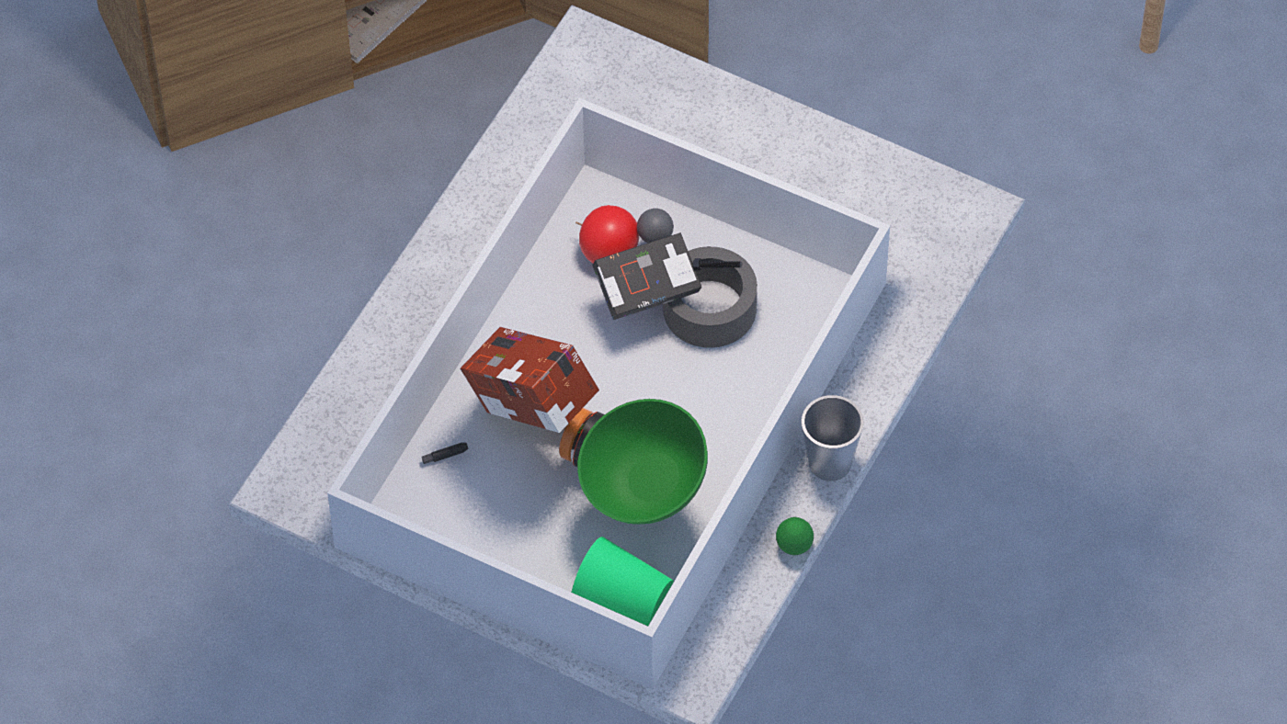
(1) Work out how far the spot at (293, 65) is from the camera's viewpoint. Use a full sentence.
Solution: The camera is separated from the spot at (293, 65) by 6.11 m.
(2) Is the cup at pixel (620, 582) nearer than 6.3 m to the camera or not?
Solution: yes
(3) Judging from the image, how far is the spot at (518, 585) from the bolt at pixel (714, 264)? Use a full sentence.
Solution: The distance separating the spot at (518, 585) and the bolt at pixel (714, 264) is roughly 0.48 m.
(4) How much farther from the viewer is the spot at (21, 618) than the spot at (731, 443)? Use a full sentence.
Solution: The additional distance from the camera to the spot at (21, 618), beyond the spot at (731, 443), is 0.86 m.
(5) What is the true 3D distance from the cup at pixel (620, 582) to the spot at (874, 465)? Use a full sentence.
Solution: The segment joining the cup at pixel (620, 582) and the spot at (874, 465) has a length of 1.21 m.
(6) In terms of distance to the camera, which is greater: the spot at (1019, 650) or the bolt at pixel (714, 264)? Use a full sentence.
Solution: Depth comparison of the spot at (1019, 650) and the bolt at pixel (714, 264): the farther is the spot at (1019, 650).
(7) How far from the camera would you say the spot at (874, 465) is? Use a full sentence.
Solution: The camera sees the spot at (874, 465) at a depth of 5.87 m.
